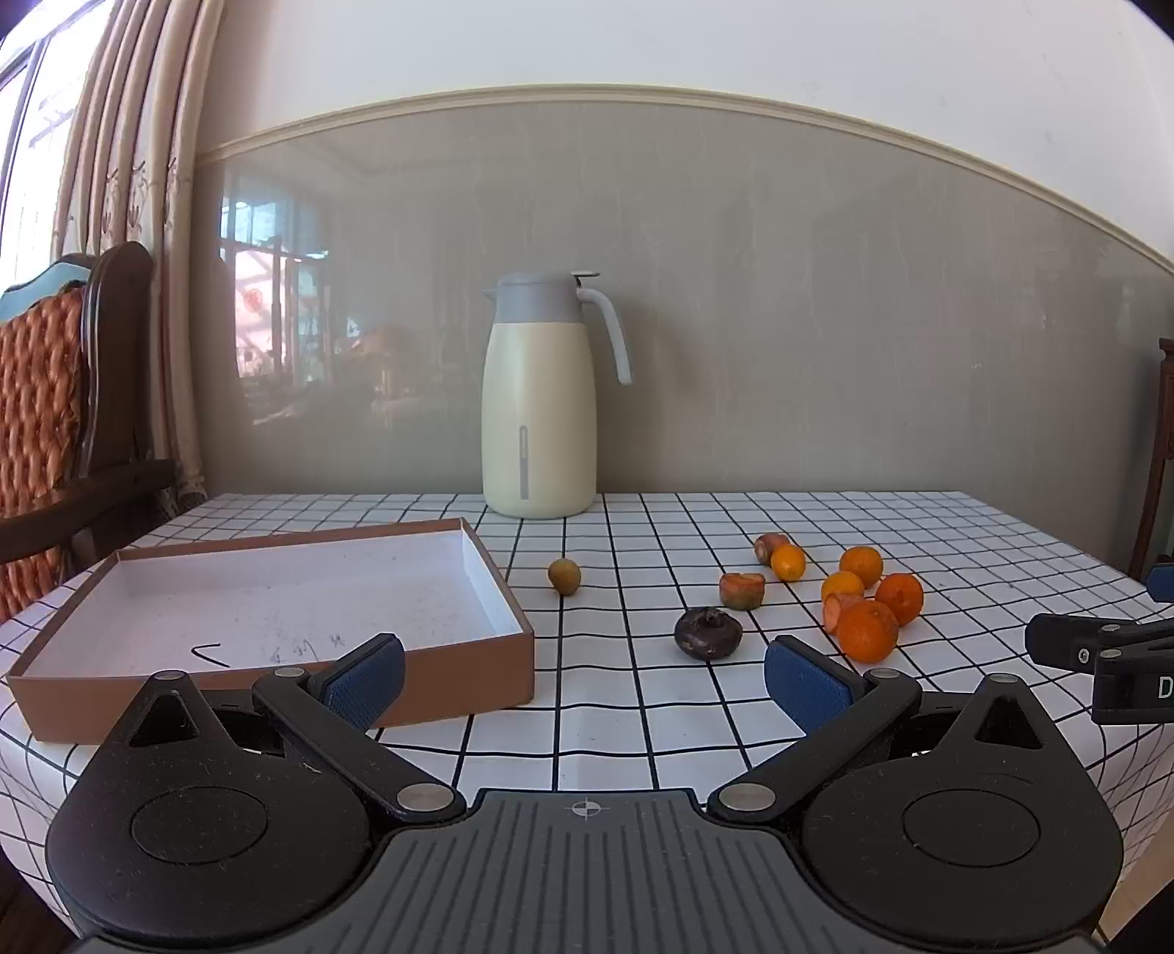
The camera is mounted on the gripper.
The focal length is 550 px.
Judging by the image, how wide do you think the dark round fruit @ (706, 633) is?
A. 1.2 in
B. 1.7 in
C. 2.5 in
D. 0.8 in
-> B. 1.7 in
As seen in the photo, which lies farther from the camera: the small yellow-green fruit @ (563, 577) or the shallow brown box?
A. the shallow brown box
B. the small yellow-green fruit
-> B. the small yellow-green fruit
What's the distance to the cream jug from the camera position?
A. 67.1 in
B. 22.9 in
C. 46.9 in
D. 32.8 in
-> B. 22.9 in
